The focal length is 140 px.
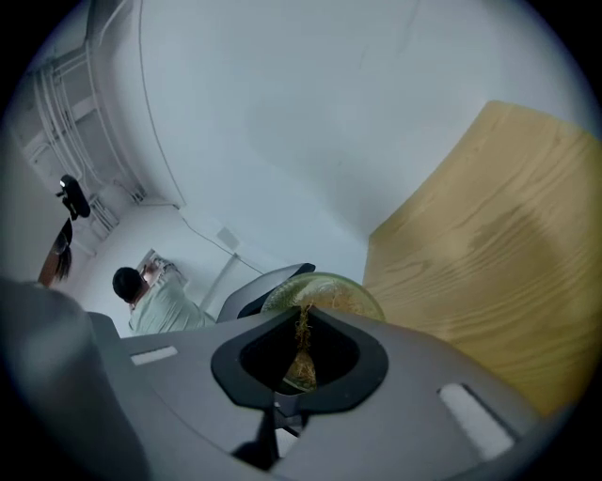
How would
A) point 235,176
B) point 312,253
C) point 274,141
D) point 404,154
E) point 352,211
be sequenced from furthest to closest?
point 312,253 > point 235,176 > point 352,211 > point 274,141 > point 404,154

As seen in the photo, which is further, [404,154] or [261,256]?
[261,256]

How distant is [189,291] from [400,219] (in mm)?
1318

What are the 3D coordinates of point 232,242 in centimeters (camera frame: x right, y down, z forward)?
(-58.9, 4.9, 109.2)

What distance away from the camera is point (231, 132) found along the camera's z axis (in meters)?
0.429

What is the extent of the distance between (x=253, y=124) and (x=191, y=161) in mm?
511

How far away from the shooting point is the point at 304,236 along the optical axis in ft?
2.446

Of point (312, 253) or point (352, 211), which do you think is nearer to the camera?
point (352, 211)

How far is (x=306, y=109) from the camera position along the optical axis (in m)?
0.309

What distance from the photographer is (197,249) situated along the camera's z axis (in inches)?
39.54

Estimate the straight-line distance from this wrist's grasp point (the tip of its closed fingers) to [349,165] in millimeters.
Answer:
419

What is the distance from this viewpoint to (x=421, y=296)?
22.0 cm

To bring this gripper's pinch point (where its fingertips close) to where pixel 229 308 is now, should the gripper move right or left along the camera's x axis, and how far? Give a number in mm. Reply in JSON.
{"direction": "left", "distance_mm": 63}

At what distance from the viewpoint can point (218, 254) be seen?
3.374ft

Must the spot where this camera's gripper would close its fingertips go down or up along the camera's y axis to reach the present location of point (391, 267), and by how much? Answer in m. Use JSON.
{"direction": "down", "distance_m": 0.032}

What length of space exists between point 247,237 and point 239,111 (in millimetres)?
816

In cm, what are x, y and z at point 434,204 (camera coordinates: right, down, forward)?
(31.8, -8.0, 27.4)

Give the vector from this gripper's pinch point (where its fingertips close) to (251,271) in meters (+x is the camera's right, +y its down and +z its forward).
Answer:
(-0.411, 0.217, 0.959)

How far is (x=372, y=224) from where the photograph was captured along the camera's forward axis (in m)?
0.525

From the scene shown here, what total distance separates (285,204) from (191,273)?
3.100 ft

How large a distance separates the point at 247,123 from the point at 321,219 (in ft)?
1.516

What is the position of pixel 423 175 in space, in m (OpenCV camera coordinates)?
(0.340, -0.177, 0.317)

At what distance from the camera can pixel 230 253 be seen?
3.471ft

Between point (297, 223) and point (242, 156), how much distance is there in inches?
15.15

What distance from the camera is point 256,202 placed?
685 mm

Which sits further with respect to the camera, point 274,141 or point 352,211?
point 352,211

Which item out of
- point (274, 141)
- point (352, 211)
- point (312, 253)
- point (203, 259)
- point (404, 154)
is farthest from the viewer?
point (203, 259)
